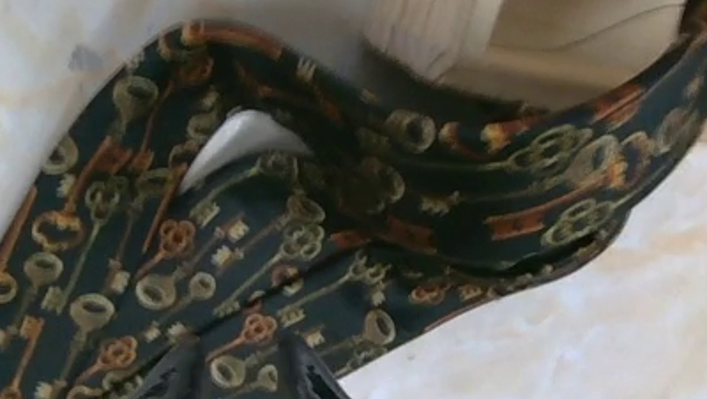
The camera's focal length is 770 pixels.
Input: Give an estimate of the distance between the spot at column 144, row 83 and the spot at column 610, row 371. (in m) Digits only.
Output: 0.18
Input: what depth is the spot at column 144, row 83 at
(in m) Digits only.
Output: 0.17
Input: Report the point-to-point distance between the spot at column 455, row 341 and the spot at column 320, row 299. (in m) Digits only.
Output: 0.05
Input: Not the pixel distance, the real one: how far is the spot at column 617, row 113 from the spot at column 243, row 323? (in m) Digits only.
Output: 0.11
